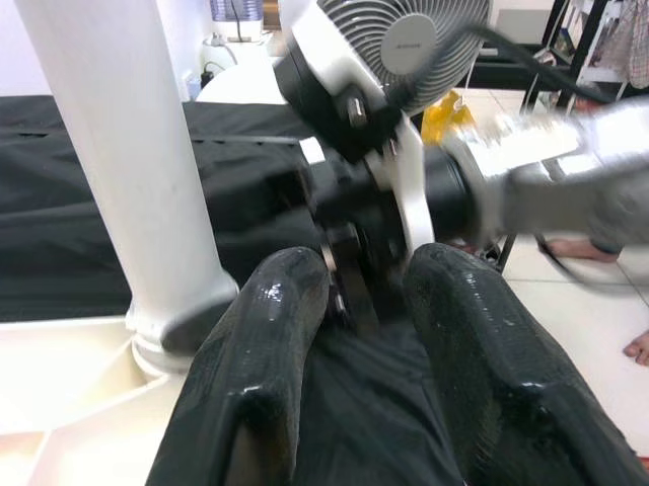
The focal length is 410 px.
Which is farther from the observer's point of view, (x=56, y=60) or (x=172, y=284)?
(x=172, y=284)

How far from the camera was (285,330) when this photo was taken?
0.07 metres

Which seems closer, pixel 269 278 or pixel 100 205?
pixel 269 278

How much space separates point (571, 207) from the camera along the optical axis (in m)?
0.18

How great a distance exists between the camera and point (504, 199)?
7.29 inches

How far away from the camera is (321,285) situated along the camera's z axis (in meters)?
0.09

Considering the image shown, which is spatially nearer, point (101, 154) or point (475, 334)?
point (475, 334)

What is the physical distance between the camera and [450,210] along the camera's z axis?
0.607 feet

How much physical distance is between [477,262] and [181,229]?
0.15 metres

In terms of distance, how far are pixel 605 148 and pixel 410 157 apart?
0.10 metres

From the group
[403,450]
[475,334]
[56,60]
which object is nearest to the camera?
[475,334]

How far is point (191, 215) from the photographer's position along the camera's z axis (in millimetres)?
192

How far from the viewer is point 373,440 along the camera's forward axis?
20.2cm

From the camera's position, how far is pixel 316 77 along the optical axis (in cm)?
13.3

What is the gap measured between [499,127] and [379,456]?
165 millimetres

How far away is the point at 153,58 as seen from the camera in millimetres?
161

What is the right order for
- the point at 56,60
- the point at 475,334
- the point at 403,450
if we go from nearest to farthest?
the point at 475,334 < the point at 56,60 < the point at 403,450

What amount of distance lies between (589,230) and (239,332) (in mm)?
188

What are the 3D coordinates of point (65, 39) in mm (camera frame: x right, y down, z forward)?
(-95, -73, 146)

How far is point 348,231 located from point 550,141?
0.325ft

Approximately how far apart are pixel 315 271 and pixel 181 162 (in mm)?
121

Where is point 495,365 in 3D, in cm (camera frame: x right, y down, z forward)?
(2.4, 1.7, 5.8)

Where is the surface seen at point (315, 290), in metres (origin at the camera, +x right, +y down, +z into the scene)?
(-0.003, 0.010, 0.088)
